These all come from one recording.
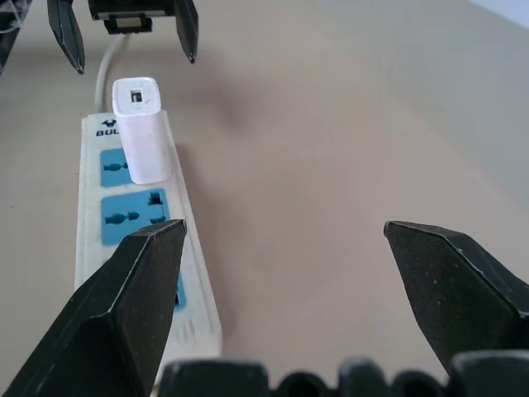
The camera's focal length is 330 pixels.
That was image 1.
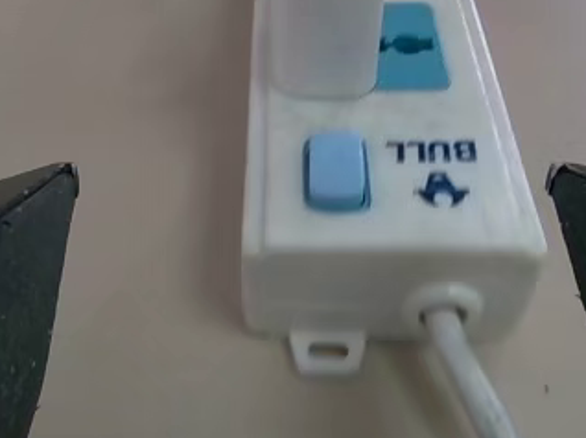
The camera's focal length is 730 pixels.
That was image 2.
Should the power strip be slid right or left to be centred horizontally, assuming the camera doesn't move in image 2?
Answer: left
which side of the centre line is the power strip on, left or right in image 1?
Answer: left
